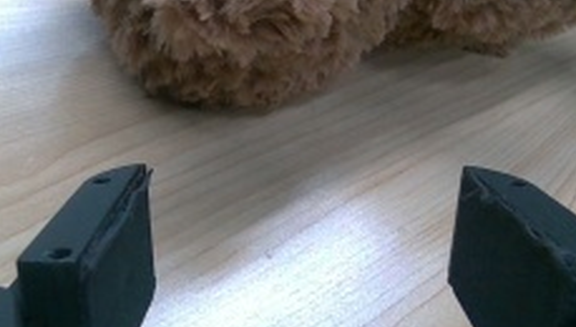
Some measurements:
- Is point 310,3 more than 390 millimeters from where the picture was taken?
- No
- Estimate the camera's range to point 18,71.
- 223 millimeters
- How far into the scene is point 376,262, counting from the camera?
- 198 millimeters
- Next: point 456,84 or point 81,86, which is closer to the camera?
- Point 81,86
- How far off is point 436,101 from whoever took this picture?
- 276 millimeters
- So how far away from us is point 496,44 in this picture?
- 306 millimeters
